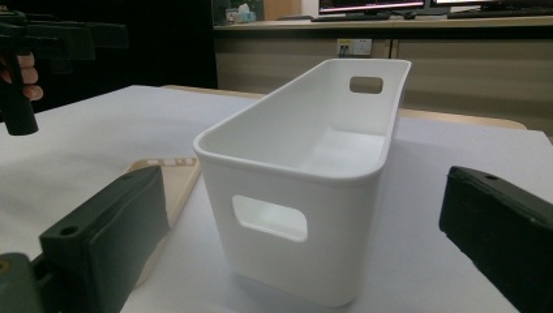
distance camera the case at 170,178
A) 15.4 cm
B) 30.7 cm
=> B) 30.7 cm
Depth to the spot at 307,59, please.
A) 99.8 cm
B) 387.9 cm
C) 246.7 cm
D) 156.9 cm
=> D) 156.9 cm
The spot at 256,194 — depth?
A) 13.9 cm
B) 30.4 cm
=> A) 13.9 cm
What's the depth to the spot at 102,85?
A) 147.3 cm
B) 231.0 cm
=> A) 147.3 cm
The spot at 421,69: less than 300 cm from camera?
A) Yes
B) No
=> A) Yes
